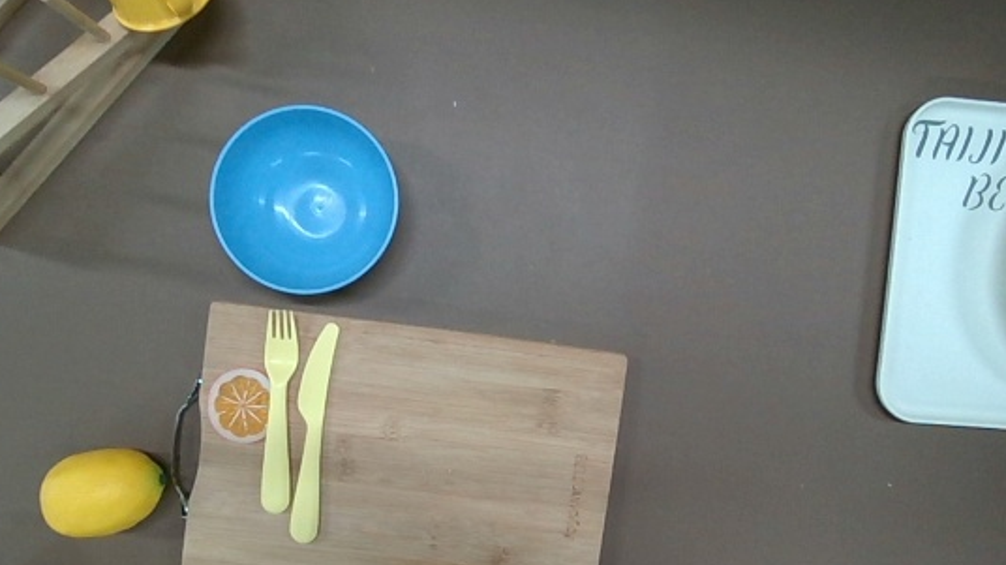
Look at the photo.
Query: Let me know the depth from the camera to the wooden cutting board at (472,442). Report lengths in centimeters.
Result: 57.7 centimeters
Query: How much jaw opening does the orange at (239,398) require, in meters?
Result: 0.047 meters
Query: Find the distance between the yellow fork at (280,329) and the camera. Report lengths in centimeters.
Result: 56.1 centimeters
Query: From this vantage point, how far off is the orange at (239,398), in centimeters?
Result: 56.5 centimeters
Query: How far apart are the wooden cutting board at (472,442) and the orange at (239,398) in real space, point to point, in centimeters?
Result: 18.4 centimeters
